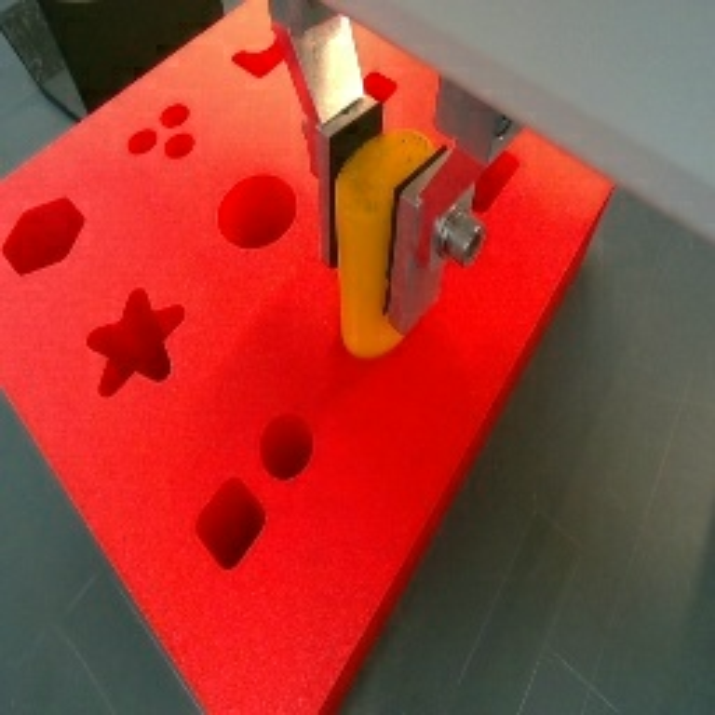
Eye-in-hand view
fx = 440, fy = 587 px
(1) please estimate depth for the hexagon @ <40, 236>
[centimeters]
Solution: 20.4 centimeters.
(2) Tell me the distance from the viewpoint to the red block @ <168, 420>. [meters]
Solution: 0.149 meters.
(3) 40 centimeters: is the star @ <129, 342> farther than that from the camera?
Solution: No.
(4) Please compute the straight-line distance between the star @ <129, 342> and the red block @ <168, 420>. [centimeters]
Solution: 4.3 centimeters.
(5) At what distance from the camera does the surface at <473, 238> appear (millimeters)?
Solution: 109 millimeters.
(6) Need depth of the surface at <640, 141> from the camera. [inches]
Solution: 2.3 inches.
